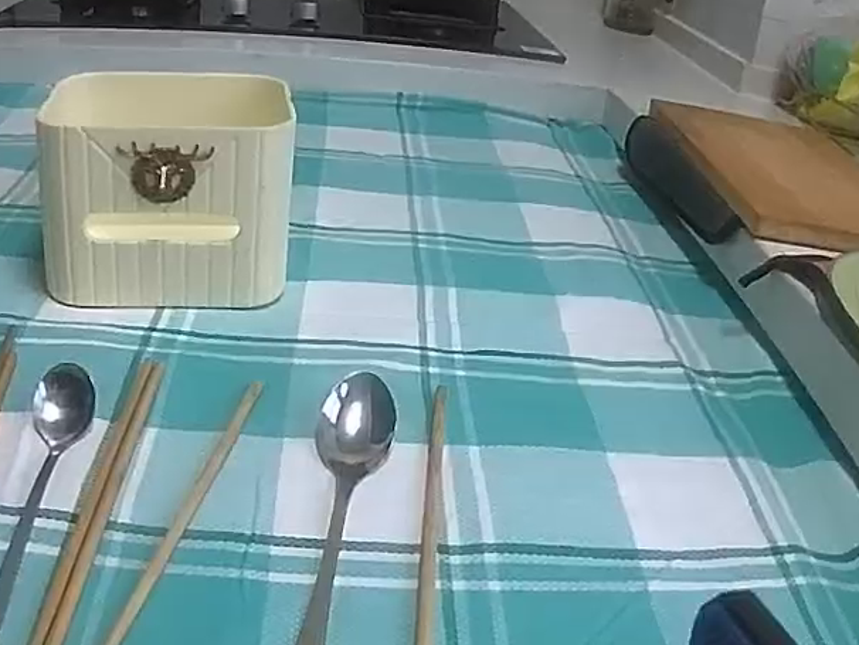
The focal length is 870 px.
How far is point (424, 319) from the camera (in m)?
0.57
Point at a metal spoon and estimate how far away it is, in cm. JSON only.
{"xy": [360, 414], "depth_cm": 44.6}
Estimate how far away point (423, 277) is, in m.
0.62
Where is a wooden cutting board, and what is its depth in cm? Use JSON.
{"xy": [794, 190], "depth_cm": 64.2}
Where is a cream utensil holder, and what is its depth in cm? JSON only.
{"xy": [165, 170], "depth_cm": 50.6}
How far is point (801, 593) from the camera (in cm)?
36.7
